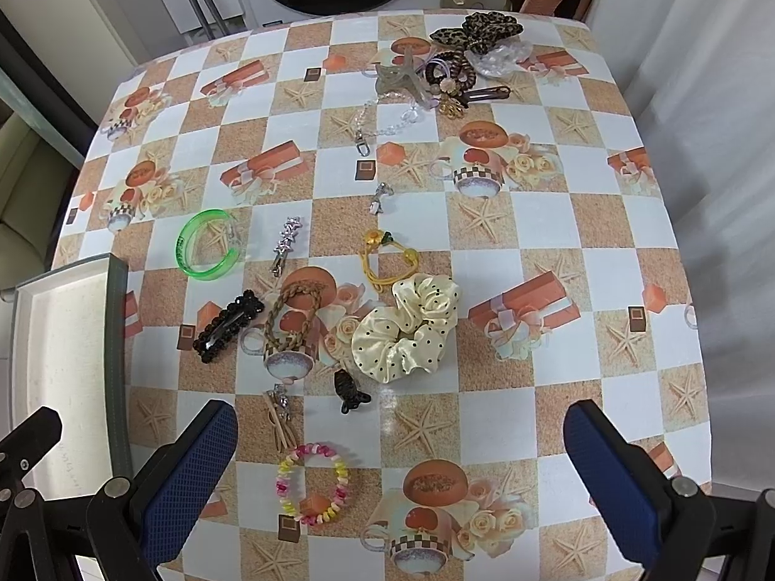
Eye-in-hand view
Keeping the camera still, which direction would the black hair clip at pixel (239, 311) have to move to be centred left-to-right in the image? Answer left or right. right
Can you confirm whether the scrunchie is narrower than 4 cm? No.
Find the black hair clip in the image. Is the scrunchie to the right or left of it? right
